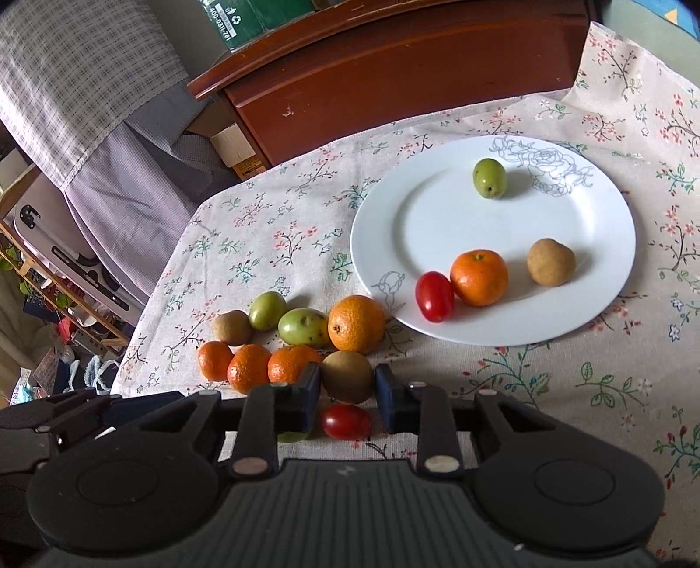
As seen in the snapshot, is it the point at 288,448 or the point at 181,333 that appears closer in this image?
the point at 288,448

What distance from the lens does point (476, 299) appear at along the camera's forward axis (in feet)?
0.53

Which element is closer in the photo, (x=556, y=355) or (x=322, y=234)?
(x=556, y=355)

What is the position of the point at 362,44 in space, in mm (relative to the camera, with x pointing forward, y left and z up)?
(260, -17, 253)

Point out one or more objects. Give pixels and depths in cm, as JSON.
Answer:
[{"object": "white plate", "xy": [603, 306], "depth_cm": 13.0}, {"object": "cherry tomato", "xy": [434, 296], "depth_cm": 16.2}, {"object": "brown fruit", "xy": [550, 261], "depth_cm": 14.7}, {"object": "green fruit", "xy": [489, 178], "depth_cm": 20.2}]

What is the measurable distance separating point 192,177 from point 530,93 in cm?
55.3

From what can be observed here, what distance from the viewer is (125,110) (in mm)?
405

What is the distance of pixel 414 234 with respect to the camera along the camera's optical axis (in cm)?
22.7

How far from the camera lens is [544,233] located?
18.2 cm

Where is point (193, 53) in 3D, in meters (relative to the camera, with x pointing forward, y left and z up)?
(0.582, 0.381, 0.603)

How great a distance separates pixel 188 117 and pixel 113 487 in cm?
65.0

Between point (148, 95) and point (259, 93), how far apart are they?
30.7 centimetres

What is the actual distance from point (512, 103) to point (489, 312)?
27.1cm

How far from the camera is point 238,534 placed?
38 millimetres

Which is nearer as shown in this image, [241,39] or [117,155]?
[241,39]

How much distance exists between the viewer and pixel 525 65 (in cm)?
24.2

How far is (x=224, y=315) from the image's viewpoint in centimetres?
22.9

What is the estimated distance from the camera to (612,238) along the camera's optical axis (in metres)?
0.15
